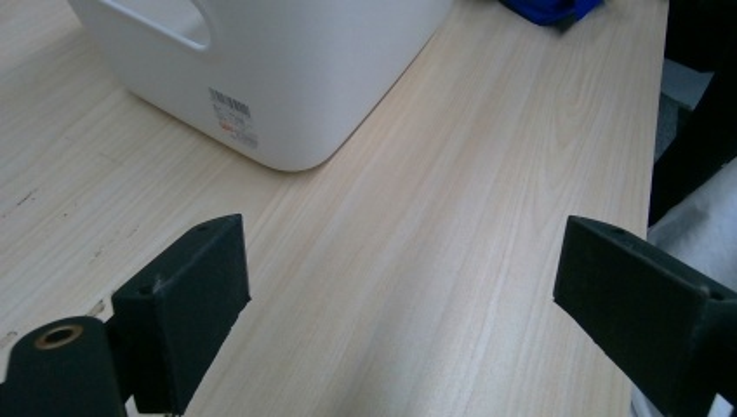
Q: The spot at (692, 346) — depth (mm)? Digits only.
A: 63
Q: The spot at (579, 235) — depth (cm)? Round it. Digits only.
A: 9
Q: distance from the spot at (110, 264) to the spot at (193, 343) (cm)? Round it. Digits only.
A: 17
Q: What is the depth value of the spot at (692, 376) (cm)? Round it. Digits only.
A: 6
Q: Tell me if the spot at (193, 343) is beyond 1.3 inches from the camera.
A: Yes
